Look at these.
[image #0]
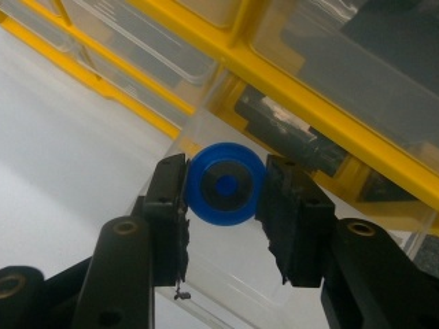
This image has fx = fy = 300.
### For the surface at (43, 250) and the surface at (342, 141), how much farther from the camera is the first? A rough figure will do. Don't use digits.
Sixteen centimetres.

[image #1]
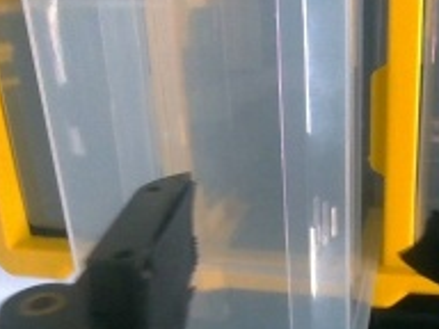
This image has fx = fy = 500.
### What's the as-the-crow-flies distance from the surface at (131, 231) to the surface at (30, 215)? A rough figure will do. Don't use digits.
Twenty centimetres.

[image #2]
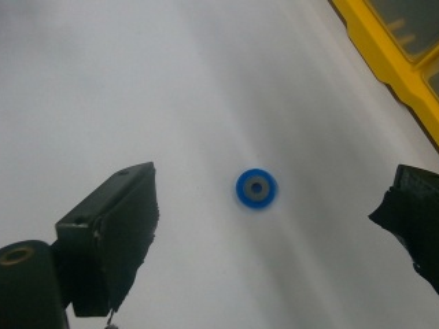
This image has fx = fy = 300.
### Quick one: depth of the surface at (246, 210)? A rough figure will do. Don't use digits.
Twenty-two centimetres.

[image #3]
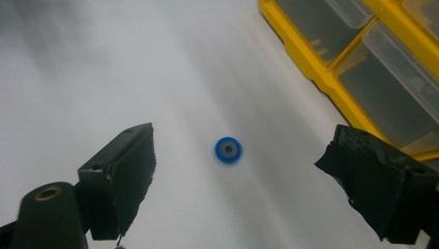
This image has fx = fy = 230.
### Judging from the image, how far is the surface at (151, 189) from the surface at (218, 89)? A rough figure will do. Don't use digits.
Fourteen centimetres.

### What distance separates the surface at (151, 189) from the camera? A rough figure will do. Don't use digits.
Twenty-three centimetres.

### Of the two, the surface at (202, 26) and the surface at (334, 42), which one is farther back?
The surface at (202, 26).

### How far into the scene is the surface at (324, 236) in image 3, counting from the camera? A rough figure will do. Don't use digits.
Twenty-three centimetres.

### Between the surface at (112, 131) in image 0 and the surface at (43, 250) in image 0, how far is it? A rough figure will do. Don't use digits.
Fourteen centimetres.

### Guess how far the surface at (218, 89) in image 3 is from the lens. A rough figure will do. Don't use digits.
Twenty-seven centimetres.

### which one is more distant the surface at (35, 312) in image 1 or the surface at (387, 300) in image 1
The surface at (387, 300) in image 1.

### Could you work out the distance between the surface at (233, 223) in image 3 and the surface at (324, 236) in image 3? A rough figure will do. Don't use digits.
Nine centimetres.

